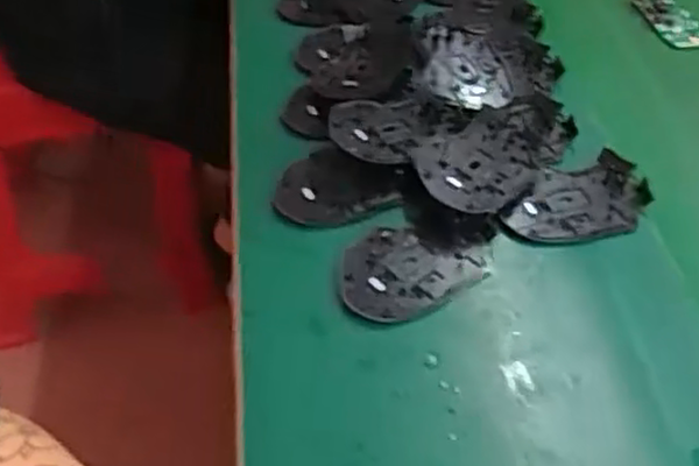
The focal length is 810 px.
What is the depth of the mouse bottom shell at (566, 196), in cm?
59.3
